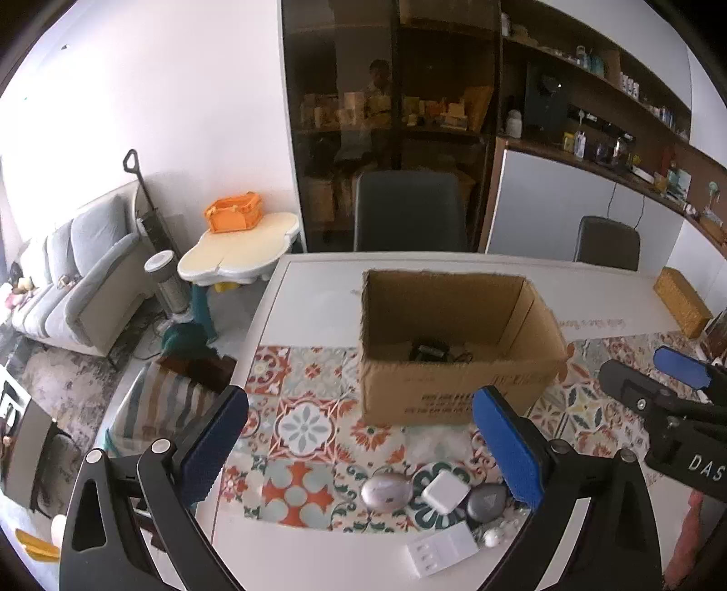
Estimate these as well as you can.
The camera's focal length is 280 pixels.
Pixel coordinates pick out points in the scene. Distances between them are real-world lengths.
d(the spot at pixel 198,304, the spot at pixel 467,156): 1512 mm
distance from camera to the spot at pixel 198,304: 1266 mm
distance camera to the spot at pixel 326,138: 1024 mm
